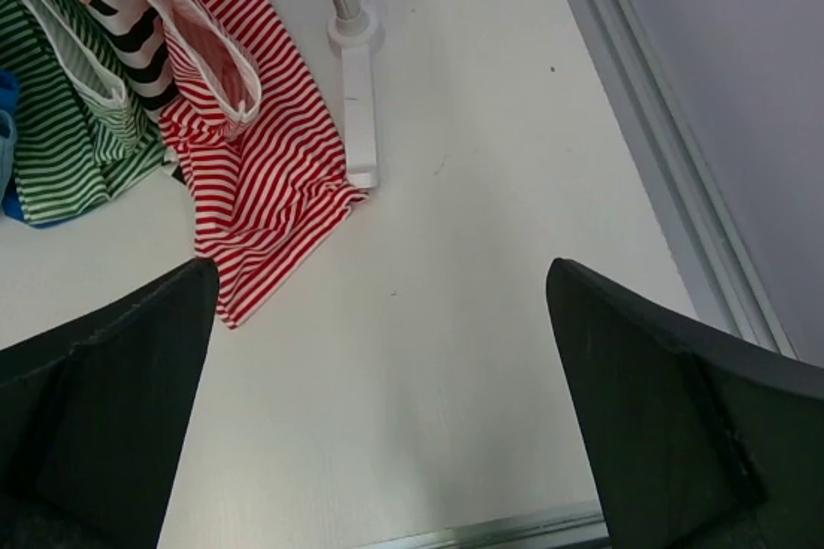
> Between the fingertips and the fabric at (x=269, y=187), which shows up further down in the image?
The fingertips.
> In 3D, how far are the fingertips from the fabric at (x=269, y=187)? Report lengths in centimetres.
About 39.0 cm.
